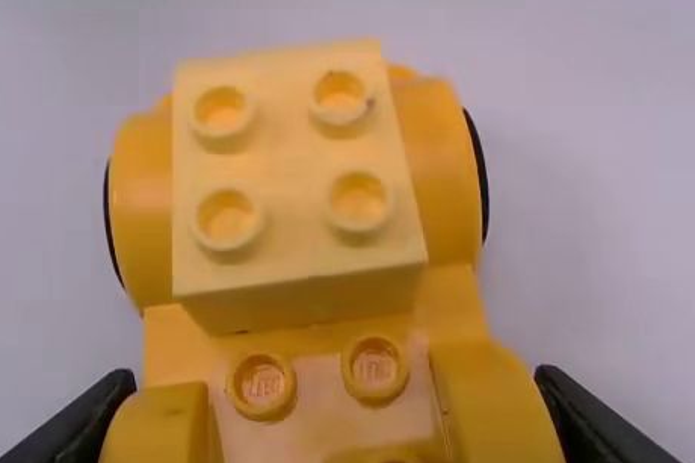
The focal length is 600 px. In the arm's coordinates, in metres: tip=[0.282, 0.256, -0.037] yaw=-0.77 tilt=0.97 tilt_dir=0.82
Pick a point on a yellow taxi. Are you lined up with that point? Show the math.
Yellow taxi: pixel (301, 171)
Spot straight below the gripper: (338, 403)
Error right in the picture ≈ -0.004 m
Error up in the picture ≈ 0.024 m
Picture right, in the arm's axes = (cos(yaw), sin(yaw)) = (cos(-0.77), sin(-0.77)) = (0.718, -0.696)
Picture up, in the arm's axes = (-sin(yaw), cos(yaw)) = (0.696, 0.718)
Move = error right · picture right + error up · picture up = -0.004 · (0.718, -0.696) + 0.024 · (0.696, 0.718) = (0.014, 0.020) m
Goal = tip + move = (0.282, 0.256) + (0.014, 0.020) = (0.296, 0.276) m
Distance to move = √(0.014² + 0.020²) = 0.024 m
Lined up (within 0.02 m)? 0.024 ≥ 0.02, so no
